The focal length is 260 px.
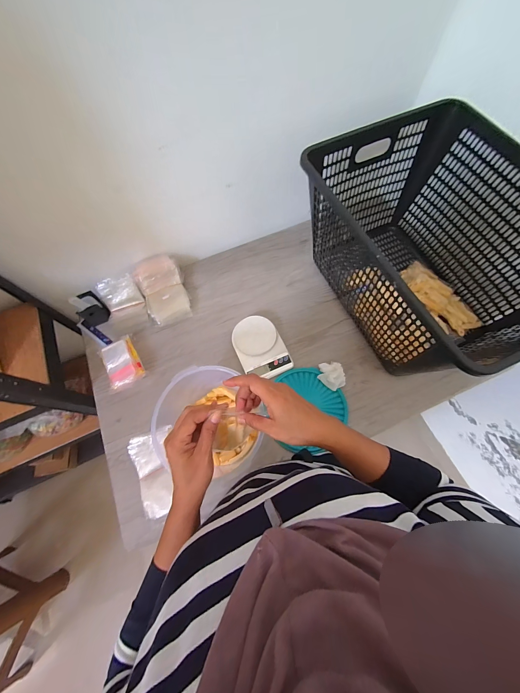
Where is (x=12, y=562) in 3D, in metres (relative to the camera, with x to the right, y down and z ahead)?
(-1.101, 0.959, 1.142)

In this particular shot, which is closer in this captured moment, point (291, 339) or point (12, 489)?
point (291, 339)

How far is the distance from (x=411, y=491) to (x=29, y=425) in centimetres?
103.3

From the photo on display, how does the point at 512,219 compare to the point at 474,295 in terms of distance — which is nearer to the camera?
the point at 512,219

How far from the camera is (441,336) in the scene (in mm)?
396

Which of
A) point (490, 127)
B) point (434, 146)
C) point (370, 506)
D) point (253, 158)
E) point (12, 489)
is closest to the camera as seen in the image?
point (370, 506)

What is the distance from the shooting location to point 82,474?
4.322 feet

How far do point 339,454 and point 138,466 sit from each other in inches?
19.02

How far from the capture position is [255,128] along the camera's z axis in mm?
721

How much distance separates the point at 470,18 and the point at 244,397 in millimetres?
865

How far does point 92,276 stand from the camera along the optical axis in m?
0.770

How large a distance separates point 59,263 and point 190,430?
0.707m

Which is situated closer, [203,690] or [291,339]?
[203,690]

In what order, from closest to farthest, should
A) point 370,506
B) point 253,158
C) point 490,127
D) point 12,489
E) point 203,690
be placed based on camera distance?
point 203,690 → point 370,506 → point 490,127 → point 253,158 → point 12,489

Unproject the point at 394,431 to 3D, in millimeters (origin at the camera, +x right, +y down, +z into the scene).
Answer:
(689, 434, 1316)

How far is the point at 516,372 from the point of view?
30.33 inches

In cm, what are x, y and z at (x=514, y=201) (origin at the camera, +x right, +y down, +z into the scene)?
(55.2, -31.4, 55.6)

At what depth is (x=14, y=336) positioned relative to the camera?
0.657 metres

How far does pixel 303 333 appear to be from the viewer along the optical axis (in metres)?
0.731

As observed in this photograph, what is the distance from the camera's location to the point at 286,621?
0.570 feet

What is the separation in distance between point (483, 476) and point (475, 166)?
109.1cm

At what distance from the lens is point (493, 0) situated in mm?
479

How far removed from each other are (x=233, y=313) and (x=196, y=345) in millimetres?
145
